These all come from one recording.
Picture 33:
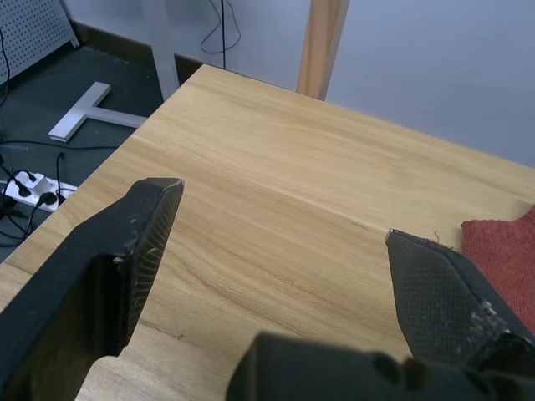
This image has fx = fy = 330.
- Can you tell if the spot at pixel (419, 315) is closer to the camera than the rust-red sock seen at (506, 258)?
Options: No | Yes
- Yes
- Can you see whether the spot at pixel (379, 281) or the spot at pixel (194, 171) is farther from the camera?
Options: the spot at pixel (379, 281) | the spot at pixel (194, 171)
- the spot at pixel (194, 171)
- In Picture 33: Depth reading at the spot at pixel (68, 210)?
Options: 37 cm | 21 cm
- 21 cm
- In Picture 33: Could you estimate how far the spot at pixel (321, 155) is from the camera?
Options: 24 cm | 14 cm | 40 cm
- 24 cm
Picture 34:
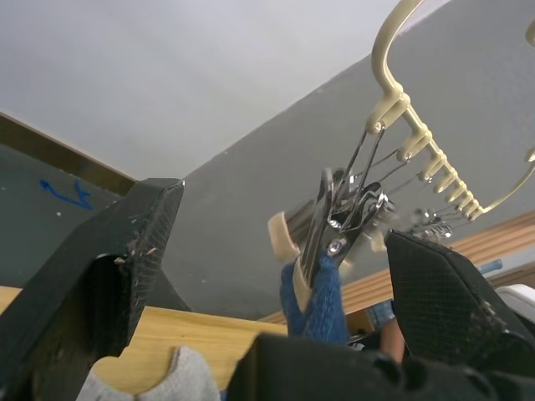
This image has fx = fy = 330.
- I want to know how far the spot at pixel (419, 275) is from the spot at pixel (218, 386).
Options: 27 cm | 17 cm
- 27 cm
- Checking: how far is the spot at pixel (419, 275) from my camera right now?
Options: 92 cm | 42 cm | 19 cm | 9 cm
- 9 cm
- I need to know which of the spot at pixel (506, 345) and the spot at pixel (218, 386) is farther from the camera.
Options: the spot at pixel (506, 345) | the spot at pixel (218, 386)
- the spot at pixel (218, 386)
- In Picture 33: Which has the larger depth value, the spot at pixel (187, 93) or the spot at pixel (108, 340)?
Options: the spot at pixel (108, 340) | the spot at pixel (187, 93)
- the spot at pixel (187, 93)
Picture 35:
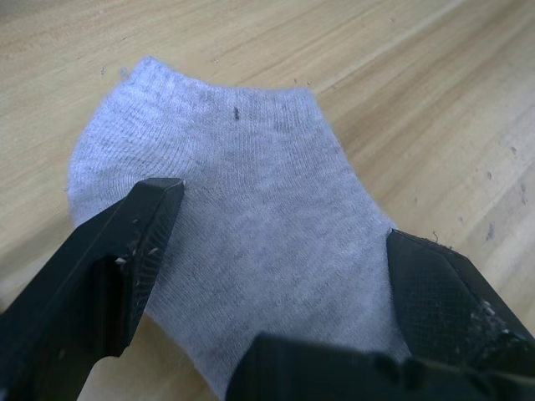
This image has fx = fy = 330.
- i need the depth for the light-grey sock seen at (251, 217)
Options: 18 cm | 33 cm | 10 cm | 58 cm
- 10 cm
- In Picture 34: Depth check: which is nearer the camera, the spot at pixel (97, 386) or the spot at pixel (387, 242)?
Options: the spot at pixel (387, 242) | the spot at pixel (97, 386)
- the spot at pixel (387, 242)
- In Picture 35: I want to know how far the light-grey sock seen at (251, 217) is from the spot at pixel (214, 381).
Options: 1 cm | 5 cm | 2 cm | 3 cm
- 5 cm
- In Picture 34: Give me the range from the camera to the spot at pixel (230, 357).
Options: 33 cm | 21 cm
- 33 cm
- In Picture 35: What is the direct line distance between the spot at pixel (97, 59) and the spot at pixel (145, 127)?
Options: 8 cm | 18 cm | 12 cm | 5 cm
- 5 cm
